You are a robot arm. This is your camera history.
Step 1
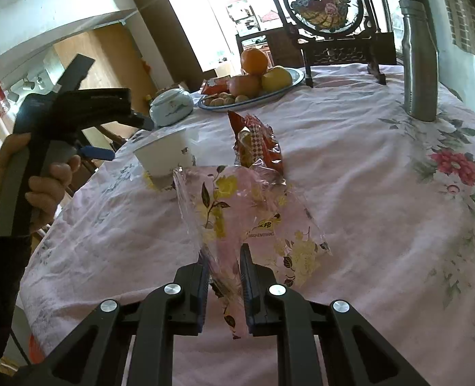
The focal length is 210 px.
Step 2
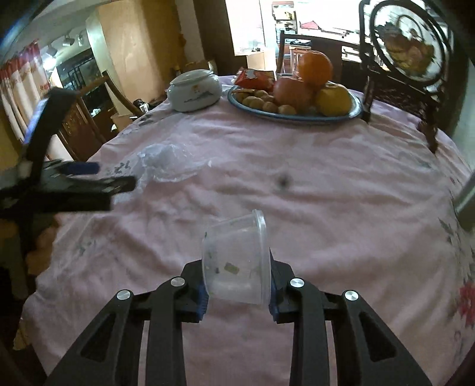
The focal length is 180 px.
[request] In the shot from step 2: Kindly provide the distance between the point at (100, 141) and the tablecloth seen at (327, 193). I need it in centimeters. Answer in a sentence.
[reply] As the crow flies, the point at (100, 141) to the tablecloth seen at (327, 193) is 91.0 cm.
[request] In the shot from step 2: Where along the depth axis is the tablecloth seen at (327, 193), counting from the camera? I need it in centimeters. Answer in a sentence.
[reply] The depth of the tablecloth seen at (327, 193) is 18.9 cm.
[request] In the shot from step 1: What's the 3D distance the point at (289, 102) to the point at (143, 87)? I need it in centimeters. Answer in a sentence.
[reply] From the point at (289, 102) to the point at (143, 87) it is 237.2 cm.
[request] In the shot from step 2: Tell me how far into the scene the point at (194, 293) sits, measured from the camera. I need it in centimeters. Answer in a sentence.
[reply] The point at (194, 293) sits 7.5 cm from the camera.
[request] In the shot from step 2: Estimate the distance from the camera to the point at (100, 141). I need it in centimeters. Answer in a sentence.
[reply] Seen from the camera, the point at (100, 141) lies at a depth of 63.5 cm.
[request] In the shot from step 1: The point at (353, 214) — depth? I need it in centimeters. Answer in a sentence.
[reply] From where the picture was taken, the point at (353, 214) is about 17.3 cm away.
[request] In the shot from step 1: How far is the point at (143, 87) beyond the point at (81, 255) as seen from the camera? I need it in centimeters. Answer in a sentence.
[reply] The extra depth of the point at (143, 87) over the point at (81, 255) is 186.2 cm.
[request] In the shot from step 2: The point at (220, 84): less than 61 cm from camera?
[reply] yep
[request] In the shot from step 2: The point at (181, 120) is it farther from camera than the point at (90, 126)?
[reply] nope
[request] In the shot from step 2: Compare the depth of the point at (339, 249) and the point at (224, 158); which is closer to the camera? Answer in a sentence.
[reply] Out of the point at (339, 249) and the point at (224, 158), closest to the camera is the point at (339, 249).
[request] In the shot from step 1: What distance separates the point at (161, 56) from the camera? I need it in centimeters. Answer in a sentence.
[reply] The point at (161, 56) sits 197.5 cm from the camera.
